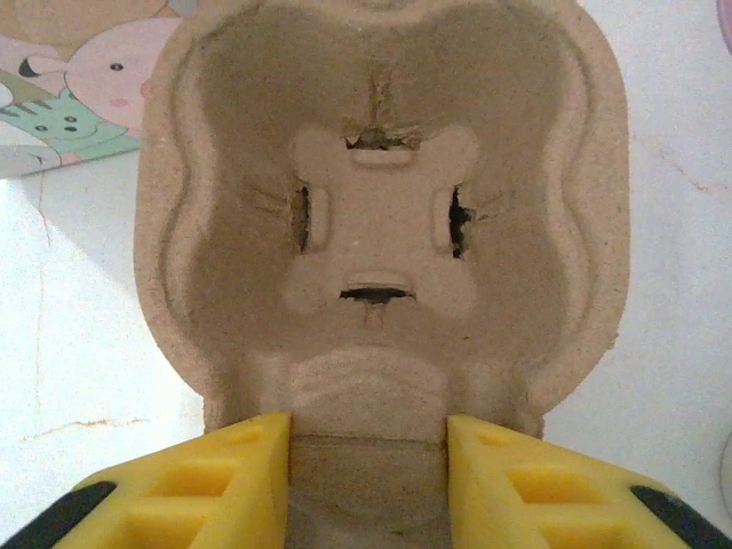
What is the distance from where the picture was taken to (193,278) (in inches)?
3.57

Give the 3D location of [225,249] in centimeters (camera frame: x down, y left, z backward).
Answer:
(-0.5, 3.0, -9.8)

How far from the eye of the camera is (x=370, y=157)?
0.127 metres

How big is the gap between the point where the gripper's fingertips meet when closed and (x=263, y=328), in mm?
33

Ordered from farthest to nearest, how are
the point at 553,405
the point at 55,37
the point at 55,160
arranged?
the point at 55,160 > the point at 55,37 > the point at 553,405

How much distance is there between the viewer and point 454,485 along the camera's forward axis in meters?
0.085

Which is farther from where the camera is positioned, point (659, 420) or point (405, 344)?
point (659, 420)

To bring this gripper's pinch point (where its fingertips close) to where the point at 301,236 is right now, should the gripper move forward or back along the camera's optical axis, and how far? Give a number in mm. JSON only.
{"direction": "forward", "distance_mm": 31}

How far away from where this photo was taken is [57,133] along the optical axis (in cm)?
16.8

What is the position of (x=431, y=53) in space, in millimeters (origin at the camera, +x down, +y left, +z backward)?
(-51, -16, -104)

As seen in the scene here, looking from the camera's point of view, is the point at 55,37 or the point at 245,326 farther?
the point at 55,37

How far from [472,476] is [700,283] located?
150mm

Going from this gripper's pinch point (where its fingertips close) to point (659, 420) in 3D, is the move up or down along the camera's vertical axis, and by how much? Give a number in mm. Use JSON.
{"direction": "down", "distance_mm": 21}

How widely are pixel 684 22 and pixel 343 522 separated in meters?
0.218

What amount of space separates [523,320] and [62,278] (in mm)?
188

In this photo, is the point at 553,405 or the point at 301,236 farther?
the point at 301,236

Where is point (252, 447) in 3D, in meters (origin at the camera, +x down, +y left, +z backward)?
(0.029, 0.019, -0.075)

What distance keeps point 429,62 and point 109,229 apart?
0.153 metres

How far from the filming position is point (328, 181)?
127 mm

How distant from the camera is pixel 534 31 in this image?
3.59 inches

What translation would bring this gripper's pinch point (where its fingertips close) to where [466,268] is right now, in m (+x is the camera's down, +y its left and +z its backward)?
(-0.035, -0.026, -0.025)

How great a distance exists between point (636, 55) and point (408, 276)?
142 millimetres

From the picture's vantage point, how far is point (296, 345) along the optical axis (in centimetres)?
9.7

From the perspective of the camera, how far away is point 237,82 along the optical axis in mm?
99

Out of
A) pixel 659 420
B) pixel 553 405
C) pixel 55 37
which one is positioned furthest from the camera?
pixel 659 420

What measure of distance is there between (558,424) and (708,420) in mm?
54

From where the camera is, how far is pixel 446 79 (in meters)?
0.110
